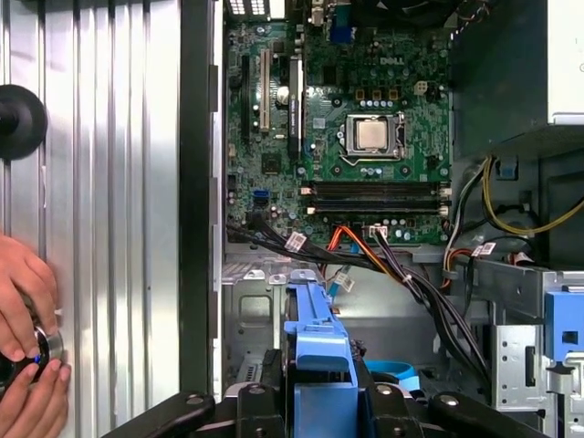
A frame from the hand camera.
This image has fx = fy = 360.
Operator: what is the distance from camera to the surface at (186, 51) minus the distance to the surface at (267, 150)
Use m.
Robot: -0.156 m
